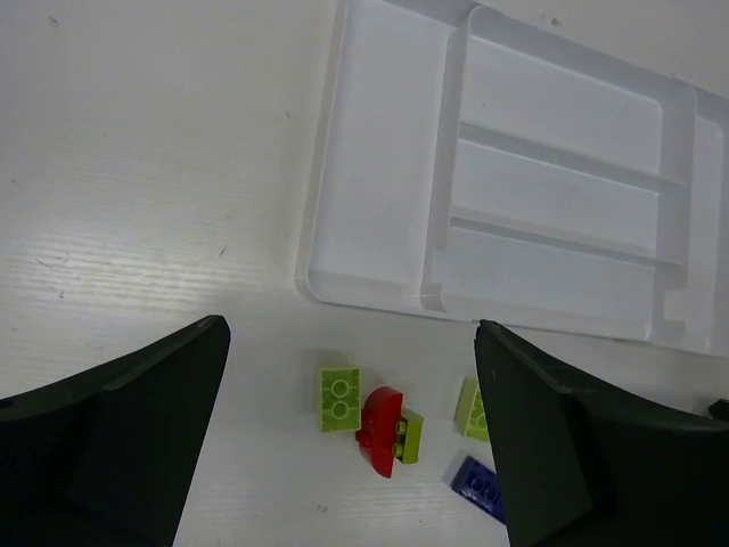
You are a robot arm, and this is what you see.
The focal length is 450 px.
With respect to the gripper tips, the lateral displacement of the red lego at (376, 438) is 1.5 centimeters to the right.
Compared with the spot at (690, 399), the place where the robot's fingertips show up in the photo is higher.
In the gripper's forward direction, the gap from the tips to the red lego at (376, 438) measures 3.6 centimeters.
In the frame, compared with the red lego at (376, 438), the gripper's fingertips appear higher.
